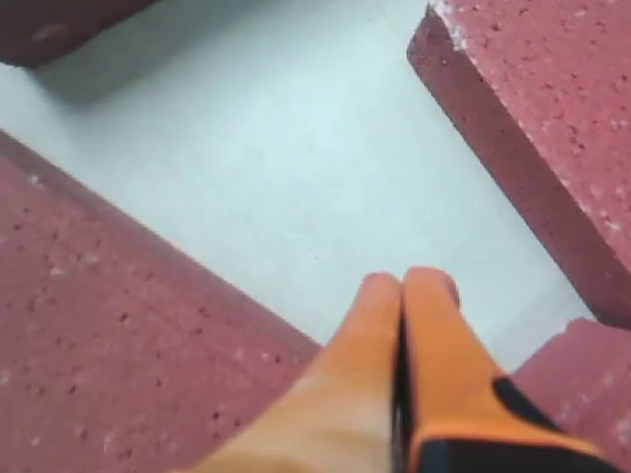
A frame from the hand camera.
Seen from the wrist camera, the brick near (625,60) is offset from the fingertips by 6 centimetres right.
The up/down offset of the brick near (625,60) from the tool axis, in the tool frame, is 3 centimetres up.
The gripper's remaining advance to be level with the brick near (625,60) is 8 centimetres.
